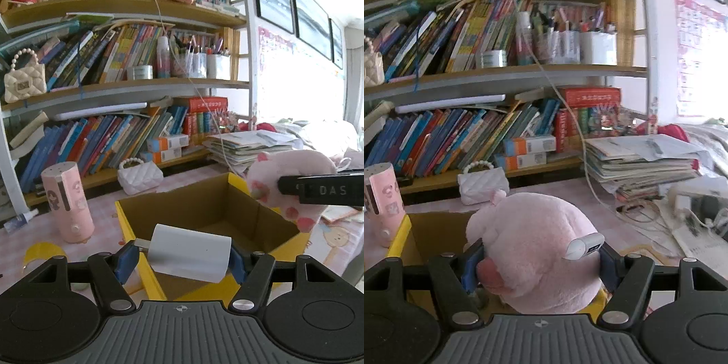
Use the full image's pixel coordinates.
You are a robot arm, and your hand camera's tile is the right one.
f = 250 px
The distance between the lens and the pink plush pig at pixel 535,247 is 4 in.
Of the spot at pixel 618,130 and the spot at pixel 430,103, the one with the larger depth is the spot at pixel 618,130.
Comparing the spot at pixel 445,103 and the spot at pixel 535,308, the smaller distance from the camera belongs to the spot at pixel 535,308.
